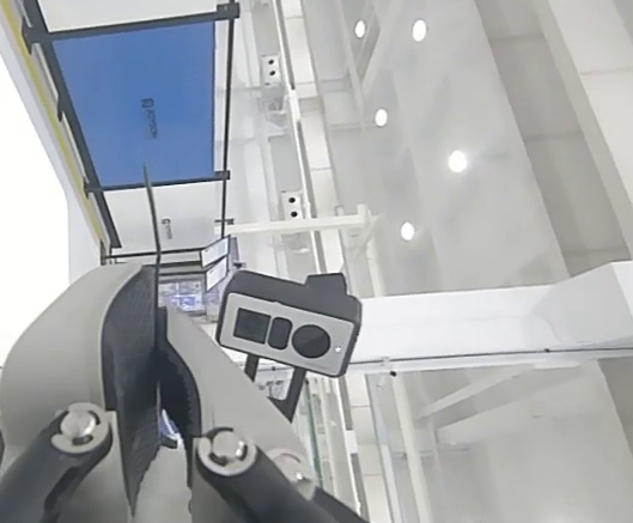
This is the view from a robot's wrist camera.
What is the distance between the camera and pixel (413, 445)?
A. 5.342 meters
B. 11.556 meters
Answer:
A
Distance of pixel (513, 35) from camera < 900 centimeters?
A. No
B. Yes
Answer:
B
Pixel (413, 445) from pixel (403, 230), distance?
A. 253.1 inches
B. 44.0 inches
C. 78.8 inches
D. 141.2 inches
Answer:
C
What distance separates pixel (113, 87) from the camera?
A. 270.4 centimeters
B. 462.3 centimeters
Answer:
A
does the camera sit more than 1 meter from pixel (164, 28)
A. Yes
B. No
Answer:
A
